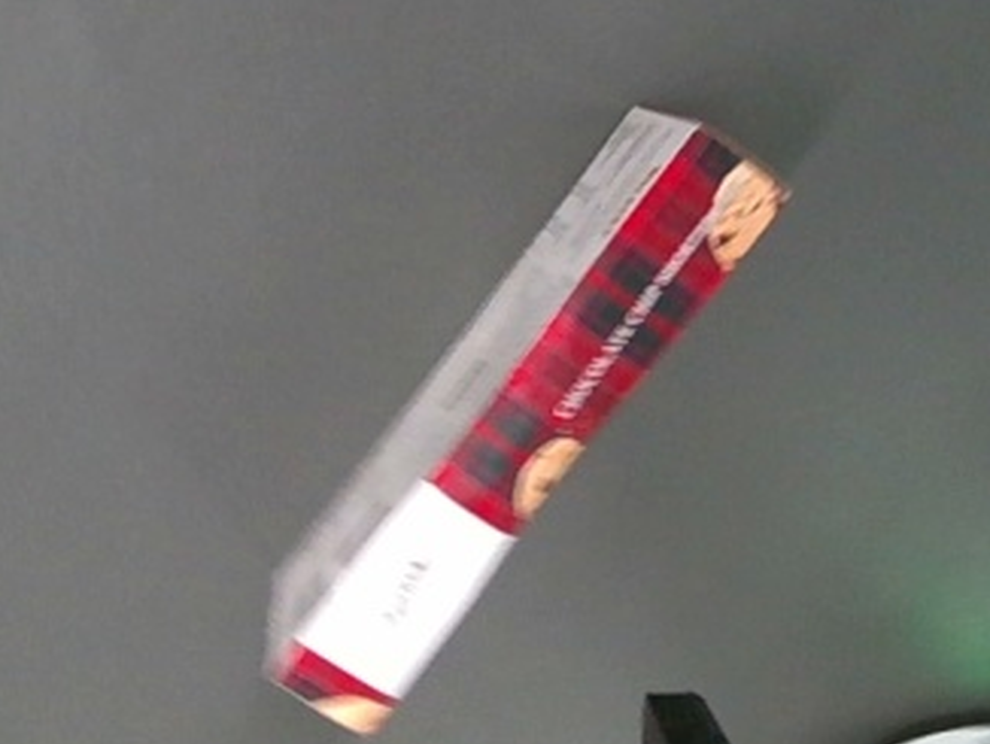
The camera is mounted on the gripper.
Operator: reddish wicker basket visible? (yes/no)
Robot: no
